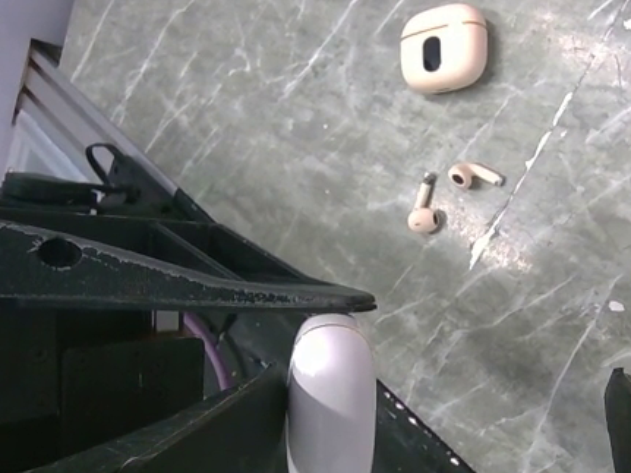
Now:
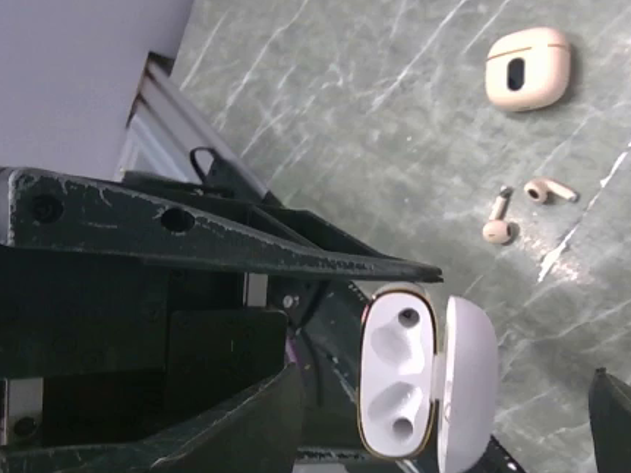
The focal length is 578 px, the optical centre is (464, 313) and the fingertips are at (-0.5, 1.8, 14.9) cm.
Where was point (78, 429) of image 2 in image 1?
out of view
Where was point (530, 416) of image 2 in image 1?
[470, 409]
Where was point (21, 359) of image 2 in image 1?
out of view
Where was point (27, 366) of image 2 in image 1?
out of view
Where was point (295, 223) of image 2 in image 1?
[205, 242]
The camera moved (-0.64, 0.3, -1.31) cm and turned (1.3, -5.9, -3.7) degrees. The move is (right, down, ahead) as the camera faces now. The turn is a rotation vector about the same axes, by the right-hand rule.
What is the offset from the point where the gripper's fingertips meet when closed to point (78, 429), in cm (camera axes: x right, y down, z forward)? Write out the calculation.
Same point in image 1: out of view, so can't triangulate
Depth by eye: about 19.0 cm
Right of the camera: about -12.9 cm
Down from the camera: about 3.9 cm
From the fingertips = (right, down, depth) - fingertips = (-12.9, 3.9, 19.0) - (-0.5, 1.8, 14.9) = (-12.4, 2.1, 4.1) cm
If I closed now, would that point be between the fingertips? no
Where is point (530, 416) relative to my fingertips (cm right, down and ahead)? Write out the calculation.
Same point in image 1: (470, 409)
Lens distortion: small
With the camera's turn undone = (470, 409) rotated by (-1.3, 5.9, 3.7) degrees = (523, 425)
Shift in y = 425 - 416 = 9 px, too small to triangulate
Depth by eye: about 36.1 cm
Right of the camera = (x - centre x) * depth / focal length = (530 - 464) * 36.1 / 578 = 4.1 cm
Down from the camera = (y - centre y) * depth / focal length = (416 - 313) * 36.1 / 578 = 6.4 cm
From the fingertips = (right, down, depth) - fingertips = (4.1, 6.4, 36.1) - (-0.5, 1.8, 14.9) = (4.6, 4.6, 21.2) cm
If I closed now, would that point be between the fingertips? no
